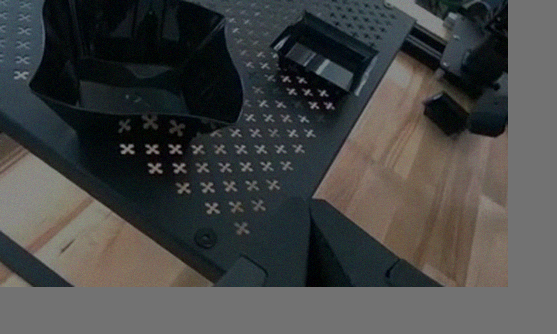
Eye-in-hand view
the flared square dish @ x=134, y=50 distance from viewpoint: 246 mm.
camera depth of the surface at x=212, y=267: 187 mm.
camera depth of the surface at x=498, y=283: 442 mm.
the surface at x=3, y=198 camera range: 335 mm.
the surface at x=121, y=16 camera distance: 235 mm.
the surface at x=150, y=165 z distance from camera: 207 mm.
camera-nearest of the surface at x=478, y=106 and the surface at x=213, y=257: The surface at x=213, y=257.
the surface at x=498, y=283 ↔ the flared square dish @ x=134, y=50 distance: 410 mm.
